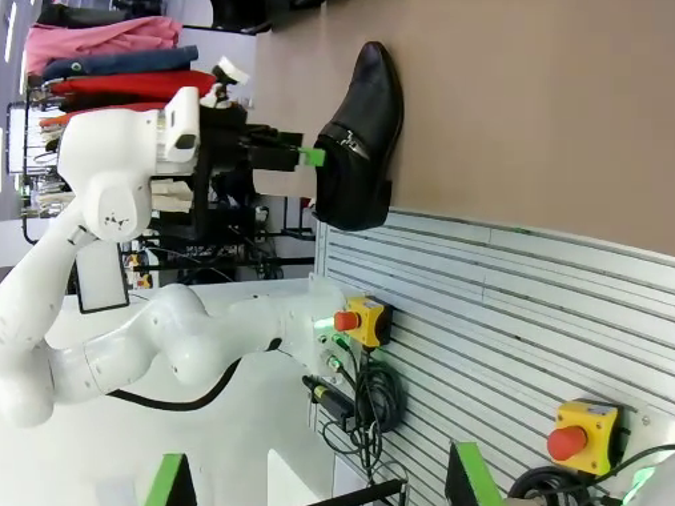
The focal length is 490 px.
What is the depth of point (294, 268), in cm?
309.1
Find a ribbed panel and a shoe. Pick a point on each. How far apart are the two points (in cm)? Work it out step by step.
Ribbed panel: at (511, 310), depth: about 66.2 cm
Shoe: at (361, 133), depth: about 60.8 cm
Offset in the image plane: about 32.3 cm
Depth offset = 66.2 - 60.8 = 5.4 cm
Distance = sqrt(offset in the image plane^2 + depth offset^2) = sqrt(32.3^2 + 5.4^2) = 32.7 cm
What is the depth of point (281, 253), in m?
3.215
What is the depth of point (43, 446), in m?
1.176
